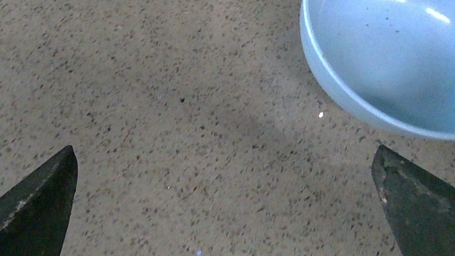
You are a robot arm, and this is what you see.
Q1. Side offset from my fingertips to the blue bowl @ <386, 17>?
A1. right 13.3cm

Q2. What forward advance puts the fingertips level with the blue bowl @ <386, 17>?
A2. 16.2cm

